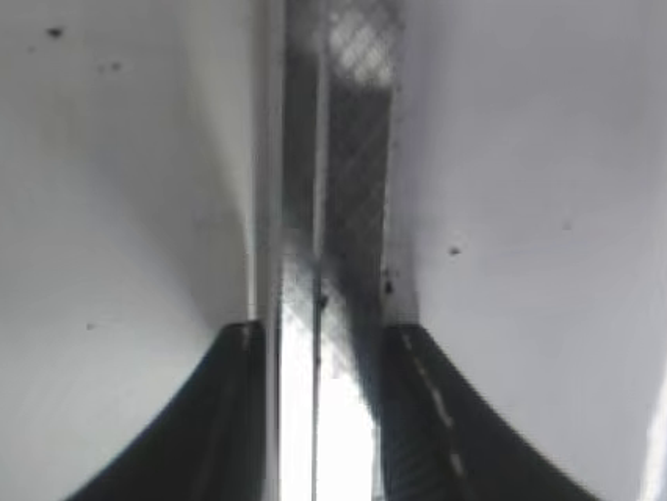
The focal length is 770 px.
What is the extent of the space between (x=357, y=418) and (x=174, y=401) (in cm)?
4.2

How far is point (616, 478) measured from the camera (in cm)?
15.1

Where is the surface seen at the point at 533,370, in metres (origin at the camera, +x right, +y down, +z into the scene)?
(0.034, 0.020, 0.137)

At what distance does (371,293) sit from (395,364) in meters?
0.017

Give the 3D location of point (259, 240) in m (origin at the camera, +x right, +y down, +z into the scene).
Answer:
(-0.012, -0.002, 0.120)

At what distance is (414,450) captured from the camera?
9.5 centimetres

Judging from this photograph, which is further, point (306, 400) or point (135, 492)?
point (306, 400)

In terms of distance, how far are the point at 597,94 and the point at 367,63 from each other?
0.036 metres

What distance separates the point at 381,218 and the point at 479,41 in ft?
0.096

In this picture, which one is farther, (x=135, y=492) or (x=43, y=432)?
(x=43, y=432)

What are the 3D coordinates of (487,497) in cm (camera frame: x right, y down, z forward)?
(1.4, 2.3, 7.6)

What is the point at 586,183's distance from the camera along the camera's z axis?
0.123 m

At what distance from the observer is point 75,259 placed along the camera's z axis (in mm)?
116

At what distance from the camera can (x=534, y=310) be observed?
0.131m

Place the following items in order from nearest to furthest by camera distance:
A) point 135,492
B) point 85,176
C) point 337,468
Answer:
point 135,492
point 85,176
point 337,468

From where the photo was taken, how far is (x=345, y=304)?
0.394ft

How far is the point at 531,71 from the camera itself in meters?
0.113

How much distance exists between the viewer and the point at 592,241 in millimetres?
127

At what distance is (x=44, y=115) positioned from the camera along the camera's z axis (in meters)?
0.106

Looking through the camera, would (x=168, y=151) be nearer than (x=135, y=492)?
No

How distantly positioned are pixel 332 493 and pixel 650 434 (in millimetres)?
59

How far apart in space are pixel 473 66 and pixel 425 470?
56 mm

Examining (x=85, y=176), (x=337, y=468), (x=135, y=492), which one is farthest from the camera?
(x=337, y=468)
